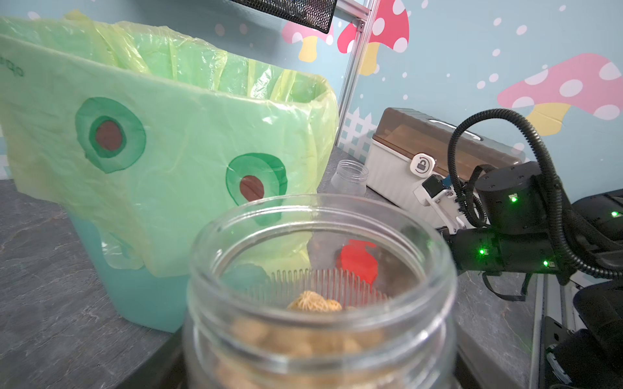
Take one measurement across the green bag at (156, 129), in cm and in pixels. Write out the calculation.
True size ~ 24.3 cm
Edge pixels: (129, 268), (176, 32)
Size in pixels = sqrt((176 - 129)**2 + (268 - 32)**2) = 241 px
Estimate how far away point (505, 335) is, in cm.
35.0
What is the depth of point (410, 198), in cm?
57.5
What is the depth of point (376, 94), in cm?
78.8
